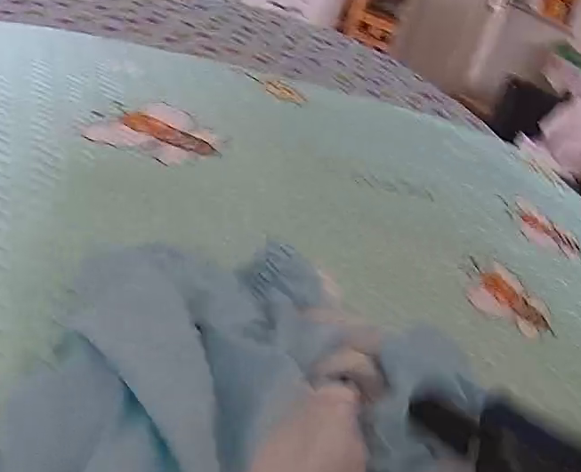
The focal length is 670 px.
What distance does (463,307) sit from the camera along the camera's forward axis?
0.571m

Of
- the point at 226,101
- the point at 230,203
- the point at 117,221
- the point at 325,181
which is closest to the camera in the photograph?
the point at 117,221

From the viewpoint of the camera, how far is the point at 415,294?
554 mm

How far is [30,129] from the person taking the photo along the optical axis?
577 millimetres

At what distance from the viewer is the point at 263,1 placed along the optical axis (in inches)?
101.05

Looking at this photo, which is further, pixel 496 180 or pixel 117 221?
pixel 496 180

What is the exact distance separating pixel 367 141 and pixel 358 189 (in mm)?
215

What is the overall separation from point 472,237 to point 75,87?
479mm

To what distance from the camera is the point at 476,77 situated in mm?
2833

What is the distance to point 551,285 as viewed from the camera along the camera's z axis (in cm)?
72.2

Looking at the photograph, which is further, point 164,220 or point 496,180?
point 496,180

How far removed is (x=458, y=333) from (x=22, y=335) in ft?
1.119

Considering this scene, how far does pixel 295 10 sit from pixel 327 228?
87.50 inches

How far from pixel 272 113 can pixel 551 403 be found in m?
0.536

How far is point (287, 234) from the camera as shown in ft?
1.840

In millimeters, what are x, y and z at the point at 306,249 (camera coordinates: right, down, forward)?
(13, 11, 546)

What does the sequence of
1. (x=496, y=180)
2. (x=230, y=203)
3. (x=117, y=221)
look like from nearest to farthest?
(x=117, y=221) → (x=230, y=203) → (x=496, y=180)

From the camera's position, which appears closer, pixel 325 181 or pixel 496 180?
pixel 325 181

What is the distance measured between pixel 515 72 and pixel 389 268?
97.68 inches

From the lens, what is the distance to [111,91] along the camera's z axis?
0.746 m

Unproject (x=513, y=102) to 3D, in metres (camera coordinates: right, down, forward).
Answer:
(0.736, -0.447, 2.045)

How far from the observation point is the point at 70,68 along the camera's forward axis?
77.8cm

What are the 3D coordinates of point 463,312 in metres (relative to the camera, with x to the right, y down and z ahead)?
(0.152, 0.060, 0.562)
